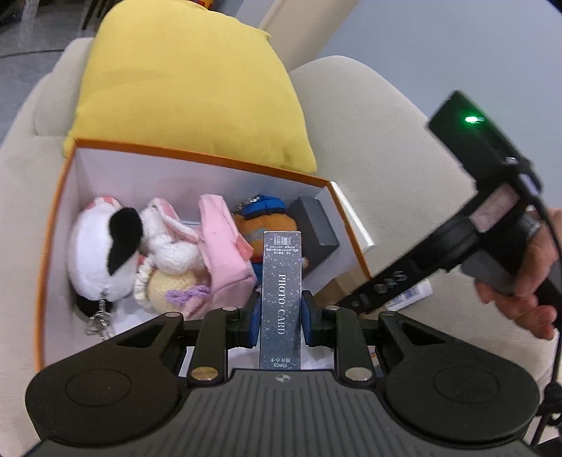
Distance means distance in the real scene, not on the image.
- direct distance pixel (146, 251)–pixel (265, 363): 152 millimeters
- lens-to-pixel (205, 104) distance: 334 millimeters
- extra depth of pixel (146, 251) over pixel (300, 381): 152 millimeters
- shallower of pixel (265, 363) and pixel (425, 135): Pixel (265, 363)
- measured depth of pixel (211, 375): 60 millimeters
